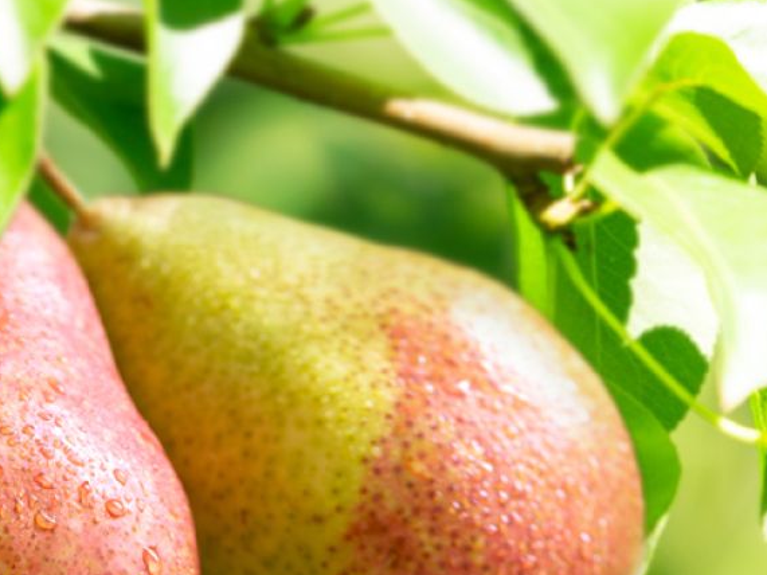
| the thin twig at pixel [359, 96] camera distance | 0.449 m |
